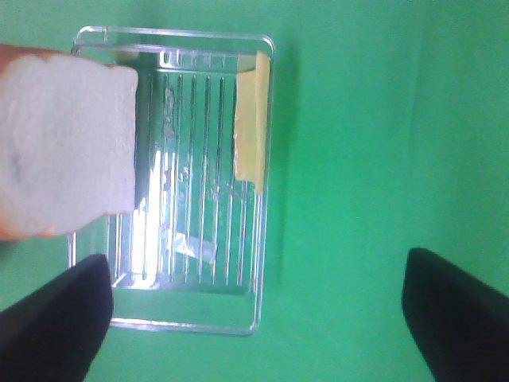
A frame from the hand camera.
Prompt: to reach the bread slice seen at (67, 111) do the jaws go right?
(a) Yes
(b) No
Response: (b) No

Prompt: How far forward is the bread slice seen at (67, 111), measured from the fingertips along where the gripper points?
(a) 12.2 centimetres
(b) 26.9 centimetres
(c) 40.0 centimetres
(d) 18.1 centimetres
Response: (a) 12.2 centimetres

